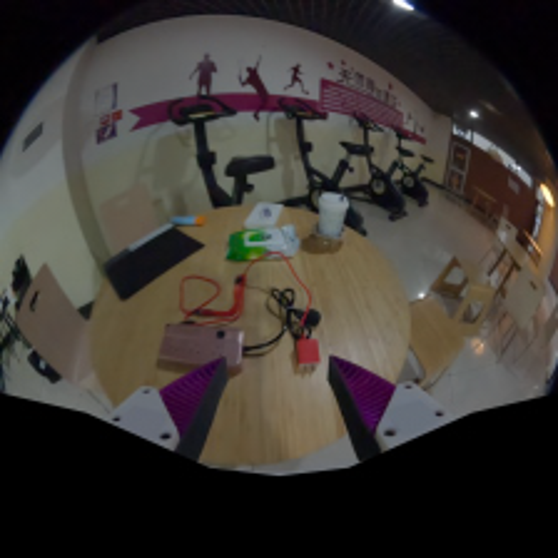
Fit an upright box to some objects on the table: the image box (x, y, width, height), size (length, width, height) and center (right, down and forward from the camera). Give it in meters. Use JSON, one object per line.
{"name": "red charger", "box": [296, 336, 25, 33], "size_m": [0.051, 0.038, 0.028], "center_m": [0.052, 0.136, 0.380]}

